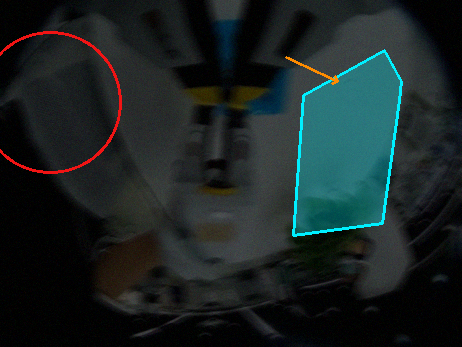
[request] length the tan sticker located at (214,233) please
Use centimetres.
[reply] 2.5 centimeters
